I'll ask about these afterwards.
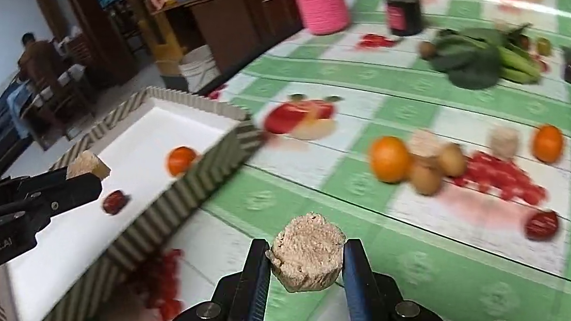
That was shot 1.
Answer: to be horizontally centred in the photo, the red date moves left.
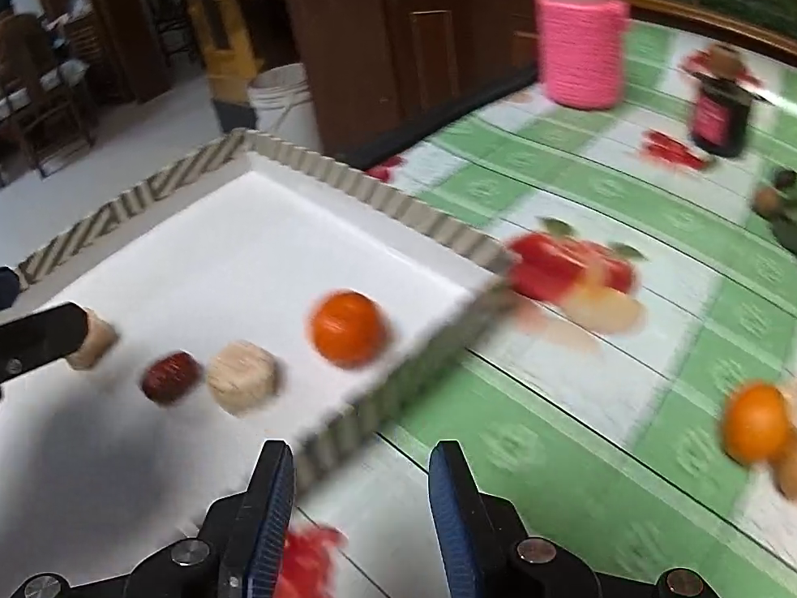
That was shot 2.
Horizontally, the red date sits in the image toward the left.
